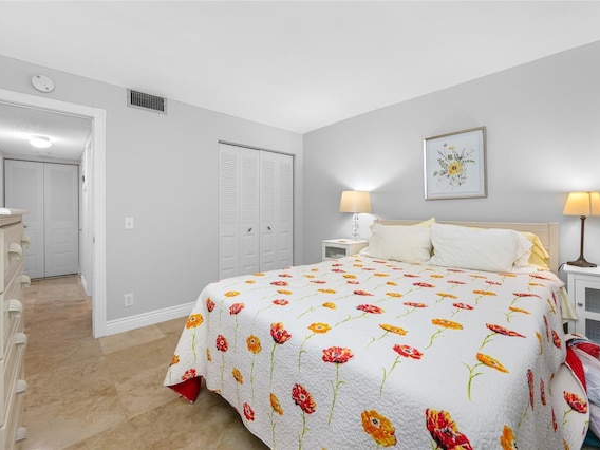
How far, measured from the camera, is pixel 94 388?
1.88 metres

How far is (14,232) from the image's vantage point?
3.53 feet

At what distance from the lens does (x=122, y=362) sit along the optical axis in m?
2.20

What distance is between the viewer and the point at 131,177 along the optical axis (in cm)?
281

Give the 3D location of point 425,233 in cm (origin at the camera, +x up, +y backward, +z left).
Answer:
(-8, -258, -114)

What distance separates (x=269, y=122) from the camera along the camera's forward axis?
3.88m

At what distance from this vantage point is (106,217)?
2668 mm

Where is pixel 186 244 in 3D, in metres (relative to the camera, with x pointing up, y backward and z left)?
(-0.22, -3.23, 1.28)

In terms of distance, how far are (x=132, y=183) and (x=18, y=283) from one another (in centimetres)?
182

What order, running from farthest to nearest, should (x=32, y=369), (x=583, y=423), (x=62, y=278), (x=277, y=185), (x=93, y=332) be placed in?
(x=62, y=278)
(x=277, y=185)
(x=93, y=332)
(x=32, y=369)
(x=583, y=423)

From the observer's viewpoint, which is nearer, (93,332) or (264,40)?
(264,40)

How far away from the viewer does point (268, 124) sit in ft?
13.0

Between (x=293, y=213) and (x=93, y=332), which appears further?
(x=293, y=213)

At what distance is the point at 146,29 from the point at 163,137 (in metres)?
1.19

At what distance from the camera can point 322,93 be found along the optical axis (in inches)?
118

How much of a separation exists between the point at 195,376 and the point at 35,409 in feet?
3.11

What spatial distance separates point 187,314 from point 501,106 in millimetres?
3794

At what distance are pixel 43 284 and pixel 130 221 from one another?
3.27 metres

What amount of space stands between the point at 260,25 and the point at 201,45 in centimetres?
52

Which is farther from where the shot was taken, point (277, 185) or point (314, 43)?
point (277, 185)

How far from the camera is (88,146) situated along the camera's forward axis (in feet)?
12.6

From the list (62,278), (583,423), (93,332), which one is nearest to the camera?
(583,423)

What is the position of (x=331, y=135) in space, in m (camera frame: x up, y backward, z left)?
(1.26, -4.02, -0.44)
